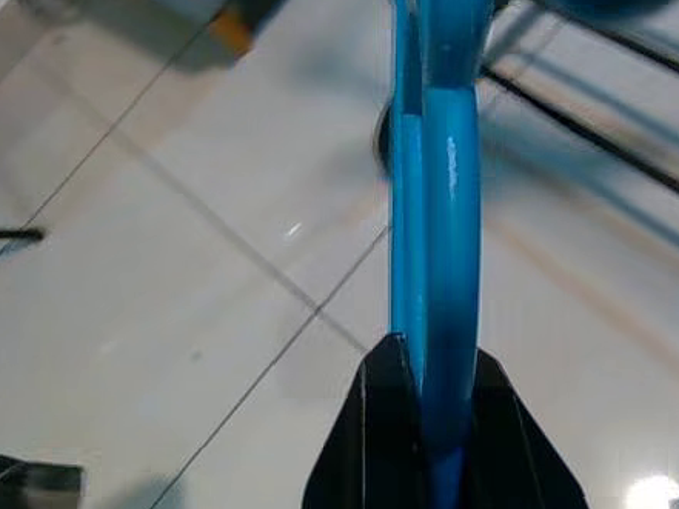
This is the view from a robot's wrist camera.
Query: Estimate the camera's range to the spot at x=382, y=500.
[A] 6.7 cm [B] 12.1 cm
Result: [A] 6.7 cm
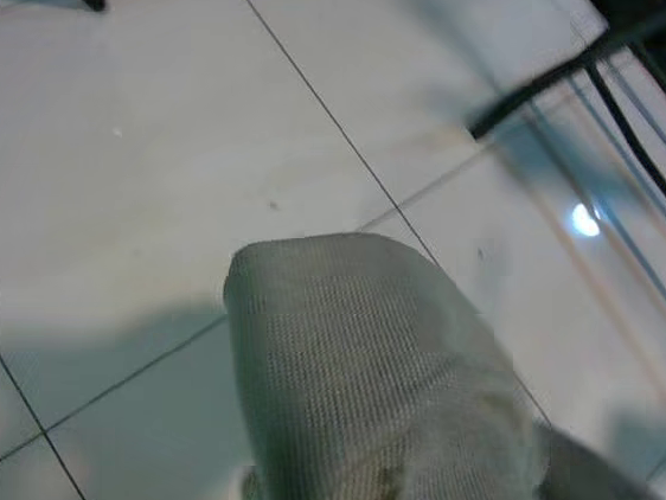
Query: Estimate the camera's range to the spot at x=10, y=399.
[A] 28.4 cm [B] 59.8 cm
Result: [B] 59.8 cm
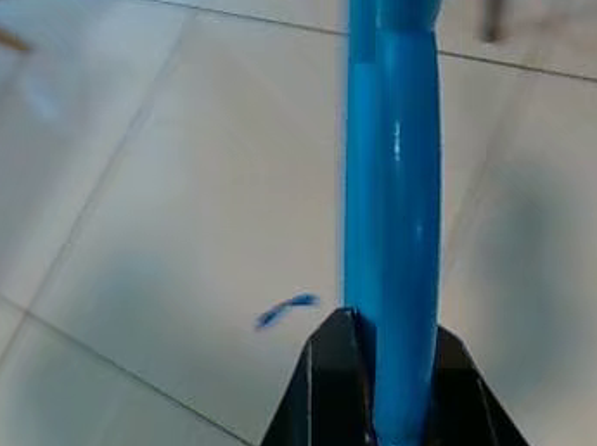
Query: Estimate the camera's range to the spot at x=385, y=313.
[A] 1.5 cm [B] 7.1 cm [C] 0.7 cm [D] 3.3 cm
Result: [B] 7.1 cm
